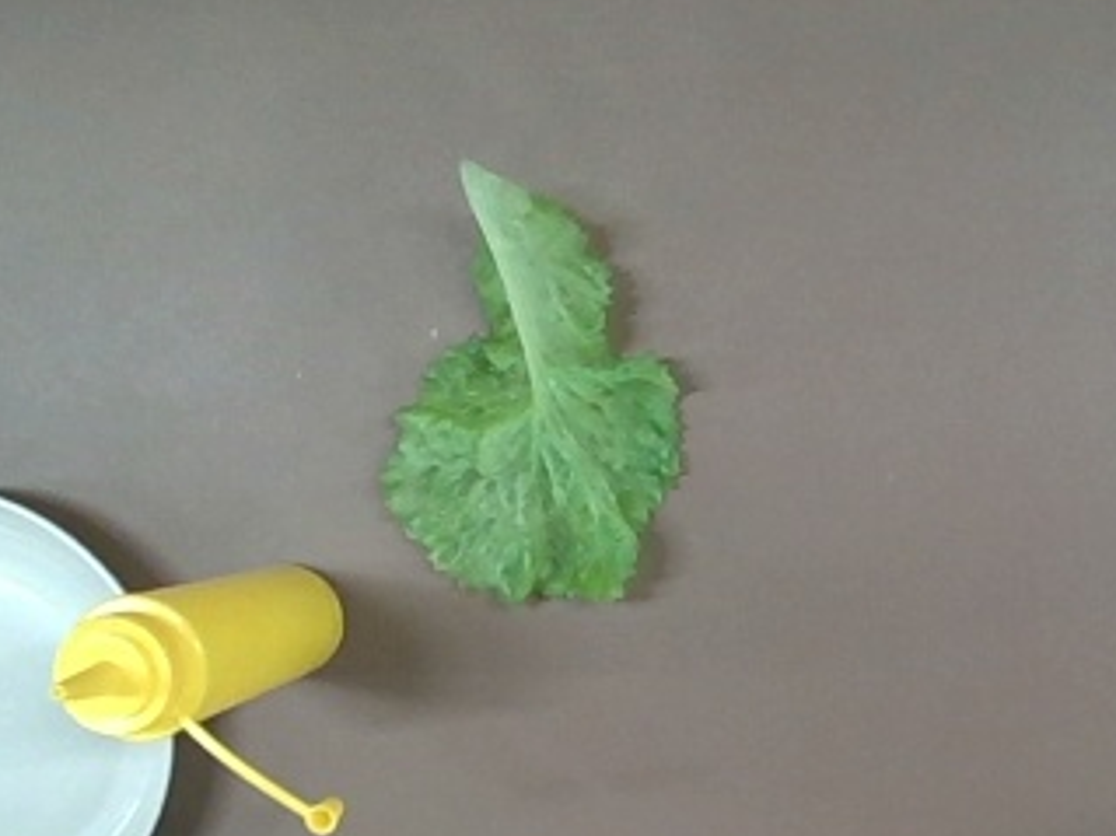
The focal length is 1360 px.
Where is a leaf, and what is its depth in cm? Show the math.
Location: (533, 463)
Opposite edges: (498, 593), (590, 245)
Size in the image = √((590 - 498)² + (593 - 245)²) = 360 px
Physical size ≈ 14.5 cm
Distance from the camera = focal length · physical size / size in the image = 1360 · 14.5 / 360 = 54.8 cm
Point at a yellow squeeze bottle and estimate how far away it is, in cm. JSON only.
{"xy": [155, 662], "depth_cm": 41.8}
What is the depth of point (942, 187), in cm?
53.5
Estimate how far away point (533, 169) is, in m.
0.54
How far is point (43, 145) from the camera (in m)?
0.55
